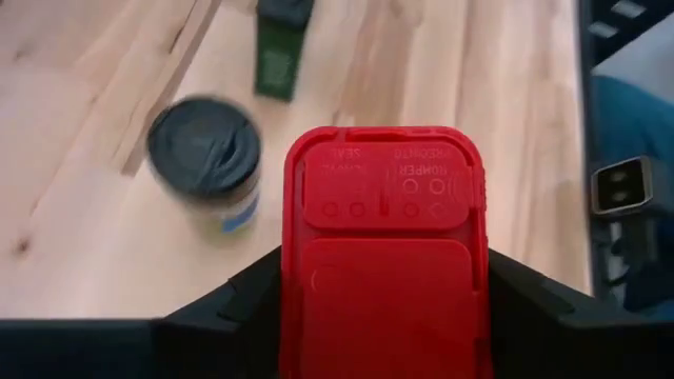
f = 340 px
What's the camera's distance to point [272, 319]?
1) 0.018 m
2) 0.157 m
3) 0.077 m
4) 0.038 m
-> 3
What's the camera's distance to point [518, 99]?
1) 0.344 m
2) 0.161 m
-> 1
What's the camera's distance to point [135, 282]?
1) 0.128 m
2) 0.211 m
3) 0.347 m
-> 2
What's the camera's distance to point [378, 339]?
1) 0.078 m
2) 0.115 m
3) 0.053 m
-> 1
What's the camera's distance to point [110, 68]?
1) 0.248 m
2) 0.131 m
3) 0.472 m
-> 1
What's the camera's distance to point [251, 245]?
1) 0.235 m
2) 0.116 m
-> 1
